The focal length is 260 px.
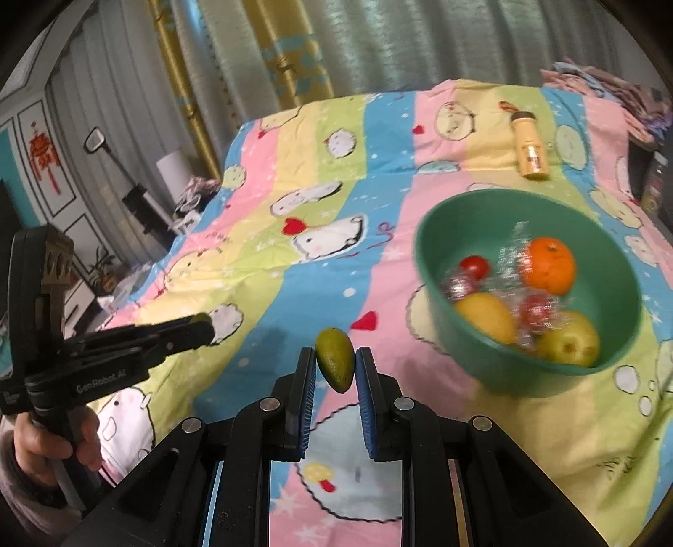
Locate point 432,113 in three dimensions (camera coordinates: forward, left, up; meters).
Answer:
(0.455, -0.219, 0.391)

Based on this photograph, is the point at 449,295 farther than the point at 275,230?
No

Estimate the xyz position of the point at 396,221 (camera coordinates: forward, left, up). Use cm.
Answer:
(37.3, -9.3, 10.0)

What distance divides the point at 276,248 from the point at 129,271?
2.354 meters

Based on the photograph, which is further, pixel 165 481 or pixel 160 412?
pixel 160 412

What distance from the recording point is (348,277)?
0.299m

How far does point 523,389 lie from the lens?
0.410 ft

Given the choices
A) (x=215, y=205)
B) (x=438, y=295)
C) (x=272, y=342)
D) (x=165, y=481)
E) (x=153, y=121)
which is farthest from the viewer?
(x=153, y=121)

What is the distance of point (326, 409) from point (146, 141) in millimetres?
1709

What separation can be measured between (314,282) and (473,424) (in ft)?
0.874

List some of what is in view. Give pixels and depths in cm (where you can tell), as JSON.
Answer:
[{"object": "green pear", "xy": [572, 343]}, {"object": "yellow fruit", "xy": [488, 316], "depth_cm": 15.7}, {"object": "small red fruit", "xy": [474, 265], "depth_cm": 22.5}, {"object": "green bowl", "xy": [442, 219], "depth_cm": 22.0}]

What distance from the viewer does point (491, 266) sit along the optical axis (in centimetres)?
23.0

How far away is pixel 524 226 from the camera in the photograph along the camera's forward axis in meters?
0.216

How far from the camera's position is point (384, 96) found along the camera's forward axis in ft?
1.653

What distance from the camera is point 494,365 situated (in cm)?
12.3

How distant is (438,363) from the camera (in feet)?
0.619

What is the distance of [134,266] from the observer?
185.5 centimetres

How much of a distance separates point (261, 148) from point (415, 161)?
426 mm
